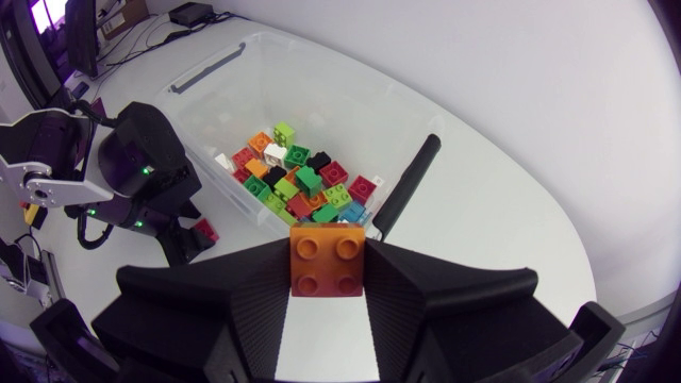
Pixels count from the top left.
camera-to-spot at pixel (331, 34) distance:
56.2 centimetres
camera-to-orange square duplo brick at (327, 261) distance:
9.2 centimetres
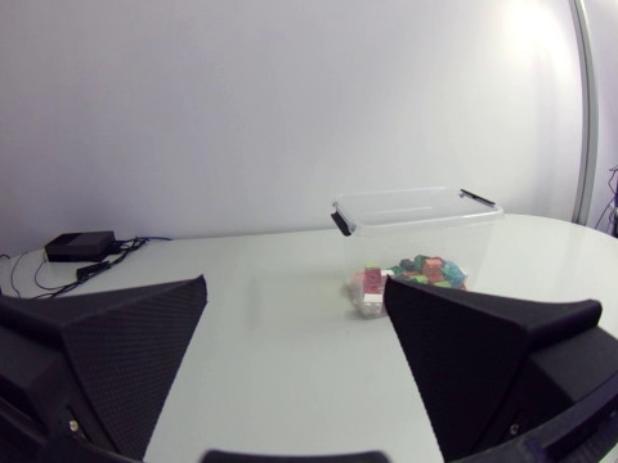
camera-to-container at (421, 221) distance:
39.9 centimetres
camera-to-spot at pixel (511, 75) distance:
76.4 centimetres
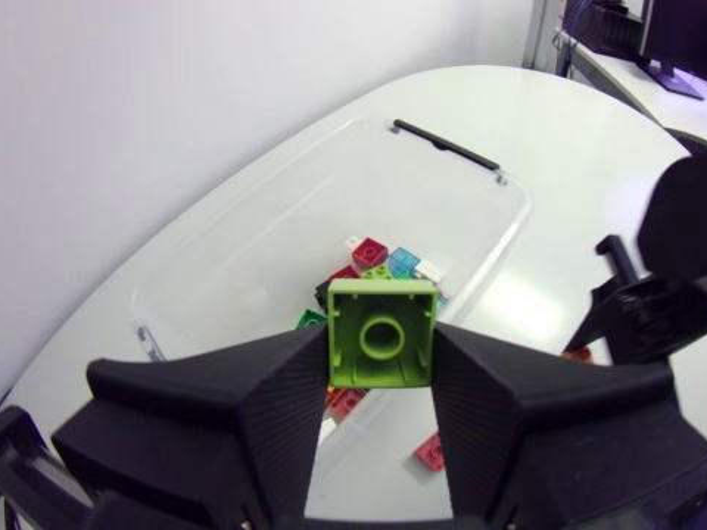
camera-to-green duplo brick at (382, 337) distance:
9.9 centimetres
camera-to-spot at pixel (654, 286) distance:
13.7 centimetres
